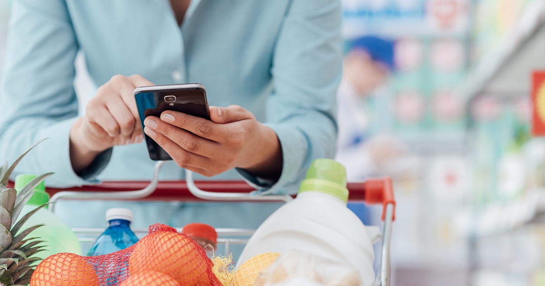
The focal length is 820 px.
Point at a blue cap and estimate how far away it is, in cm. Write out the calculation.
Position in the image: (376, 49)
Edge pixels: (354, 39), (393, 58)
Size in the image = √((393 - 354)² + (58 - 39)²) = 43 px
True size ≈ 17.3 cm
Distance from the camera = focal length · true size / size in the image = 820 · 17.3 / 43 = 329.9 cm
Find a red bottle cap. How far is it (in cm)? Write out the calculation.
Position in the image: (201, 231)
Edge pixels: (183, 226), (217, 236)
Size in the image = √((217 - 183)² + (236 - 226)²) = 35 px
True size ≈ 4.1 cm
Distance from the camera = focal length · true size / size in the image = 820 · 4.1 / 35 = 96.1 cm
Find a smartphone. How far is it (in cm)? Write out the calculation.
Position in the image: (169, 101)
Edge pixels: (142, 128), (200, 84)
Size in the image = √((200 - 142)² + (128 - 84)²) = 73 px
True size ≈ 7.4 cm
Distance from the camera = focal length · true size / size in the image = 820 · 7.4 / 73 = 83.1 cm
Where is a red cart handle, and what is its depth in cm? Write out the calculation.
Position in the image: (238, 186)
Edge pixels: (12, 183), (390, 191)
Size in the image = √((390 - 12)² + (191 - 183)²) = 378 px
True size ≈ 51.7 cm
Distance from the camera = focal length · true size / size in the image = 820 · 51.7 / 378 = 112.2 cm
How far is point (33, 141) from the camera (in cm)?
107.7
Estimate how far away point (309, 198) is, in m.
0.903
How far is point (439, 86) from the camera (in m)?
3.857
